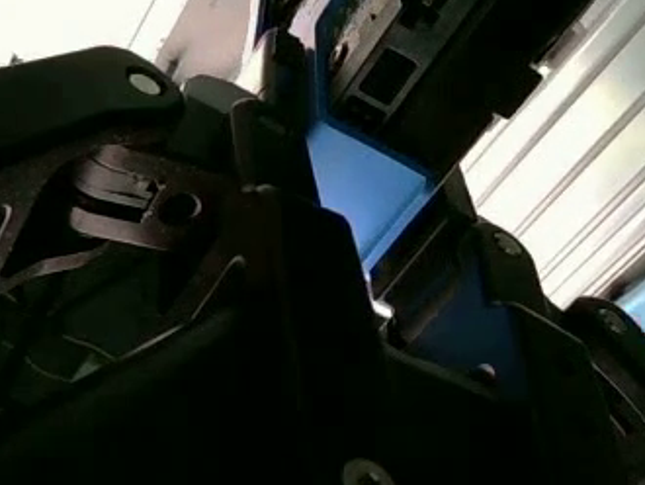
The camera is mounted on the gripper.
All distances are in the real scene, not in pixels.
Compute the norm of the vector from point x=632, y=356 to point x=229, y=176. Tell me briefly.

Estimated: 6.6 cm.

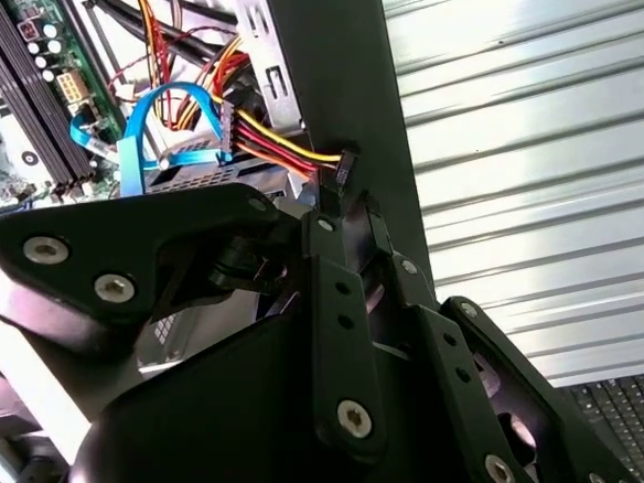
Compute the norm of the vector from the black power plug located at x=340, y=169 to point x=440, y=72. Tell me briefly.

Estimated: 20.1 cm.

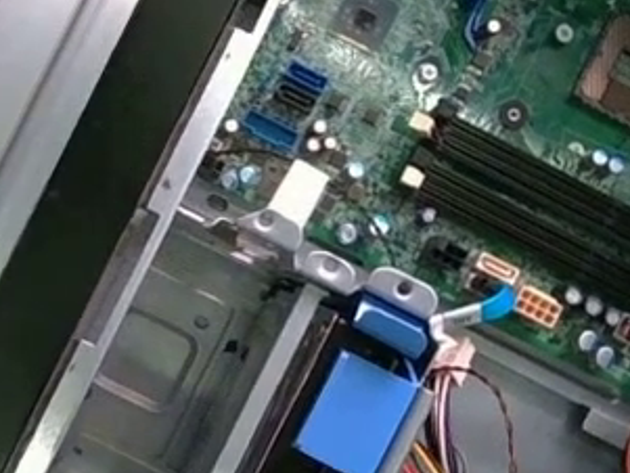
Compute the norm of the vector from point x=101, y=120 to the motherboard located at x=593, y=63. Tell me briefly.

Estimated: 24.4 cm.

